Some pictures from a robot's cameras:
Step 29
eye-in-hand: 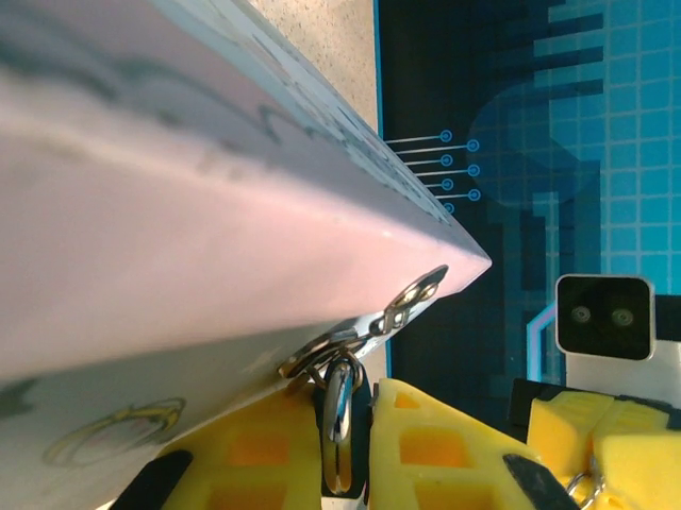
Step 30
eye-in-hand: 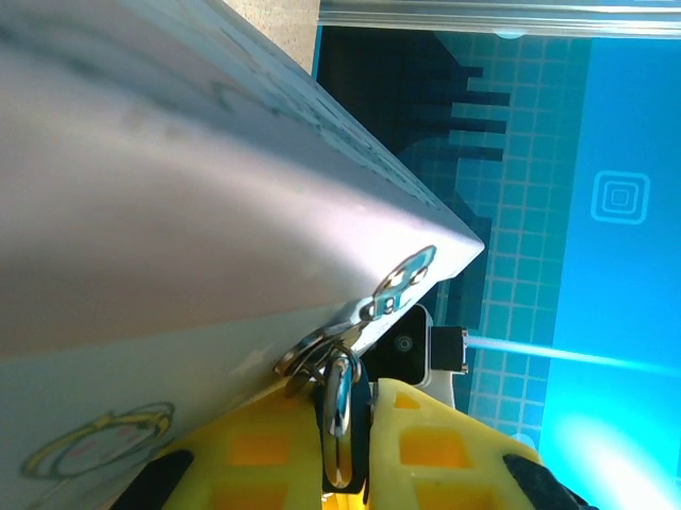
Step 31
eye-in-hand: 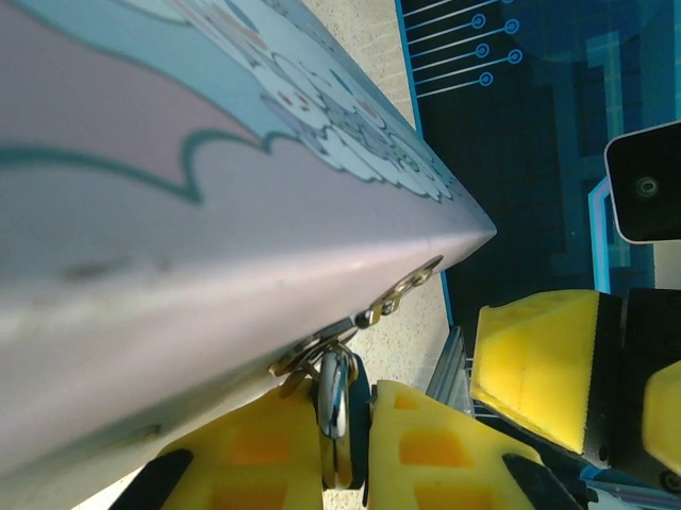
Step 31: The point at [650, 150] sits 14.8 centimeters from the camera.
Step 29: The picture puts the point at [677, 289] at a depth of 54.3 centimeters.
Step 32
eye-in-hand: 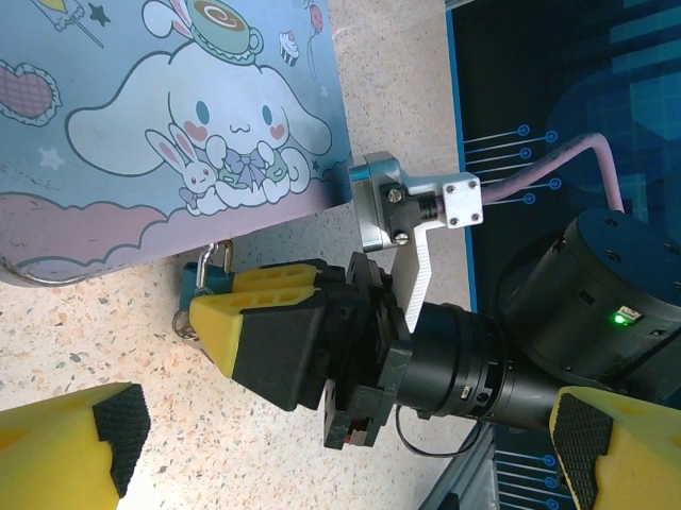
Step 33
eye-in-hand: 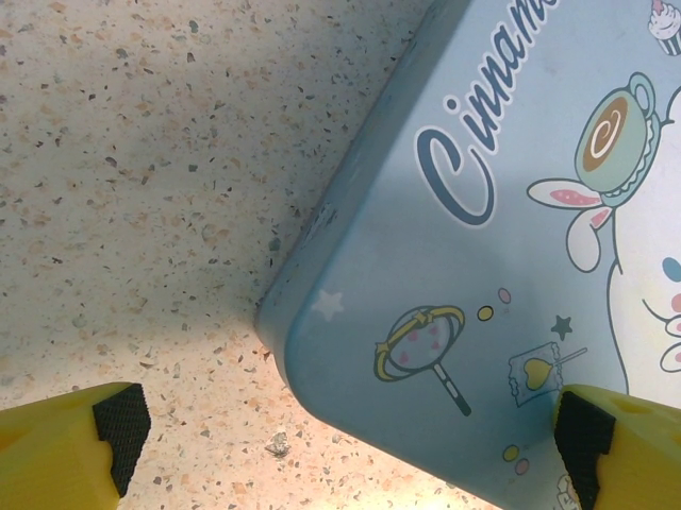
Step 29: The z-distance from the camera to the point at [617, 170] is 55.7 centimeters.
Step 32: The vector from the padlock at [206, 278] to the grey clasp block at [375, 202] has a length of 9.6 centimeters.
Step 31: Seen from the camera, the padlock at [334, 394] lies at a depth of 7.1 centimeters.
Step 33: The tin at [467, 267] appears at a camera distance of 8.7 centimeters.
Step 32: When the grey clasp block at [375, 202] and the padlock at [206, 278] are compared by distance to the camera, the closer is the grey clasp block.
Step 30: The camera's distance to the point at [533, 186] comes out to 63.1 centimeters.
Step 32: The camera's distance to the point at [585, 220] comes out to 17.4 centimeters.
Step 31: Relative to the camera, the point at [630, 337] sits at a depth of 15.4 centimeters.
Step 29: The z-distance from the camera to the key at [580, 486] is 13.2 centimeters.
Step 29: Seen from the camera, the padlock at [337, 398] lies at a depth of 7.1 centimeters.
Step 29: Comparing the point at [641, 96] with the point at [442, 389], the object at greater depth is the point at [442, 389].
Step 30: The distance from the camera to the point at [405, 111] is 66.1 centimeters.
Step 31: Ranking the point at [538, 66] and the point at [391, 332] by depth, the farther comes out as the point at [538, 66].
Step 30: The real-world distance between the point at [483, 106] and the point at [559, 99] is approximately 11.2 centimeters.
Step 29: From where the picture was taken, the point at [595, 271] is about 57.4 centimeters away.
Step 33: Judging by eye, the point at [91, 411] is 7.6 centimeters from the camera.
